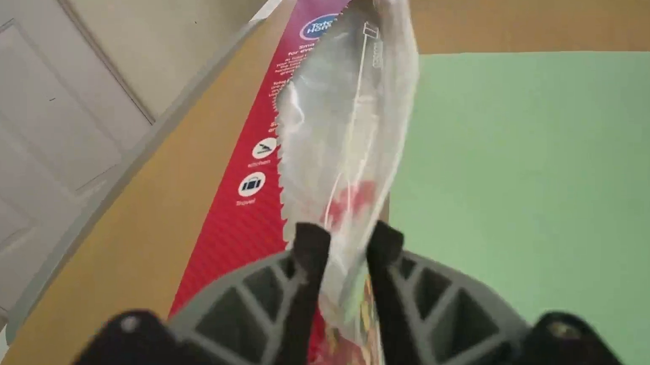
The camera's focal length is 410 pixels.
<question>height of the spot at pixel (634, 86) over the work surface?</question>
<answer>0.0 cm</answer>
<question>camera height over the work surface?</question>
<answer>20.1 cm</answer>
